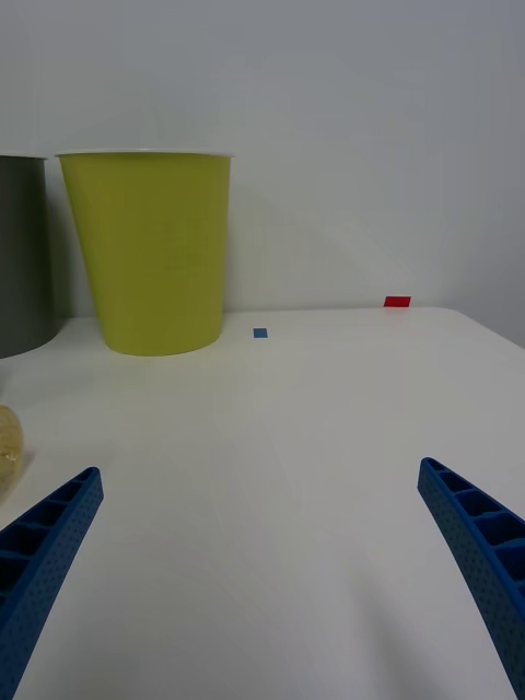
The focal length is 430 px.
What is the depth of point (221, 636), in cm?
20.7
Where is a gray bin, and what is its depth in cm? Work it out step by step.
Location: (23, 257)
Edges: (28, 158), (28, 349)
Size in the image = 349 - 158 = 191 px
Physical size: about 22.8 cm
Depth = focal length * physical size / size in the image = 430 * 22.8 / 191 = 51.3 cm
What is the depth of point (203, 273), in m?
0.516
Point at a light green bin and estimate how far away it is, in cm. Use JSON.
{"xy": [153, 251], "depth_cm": 47.2}
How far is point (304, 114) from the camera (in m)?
0.598
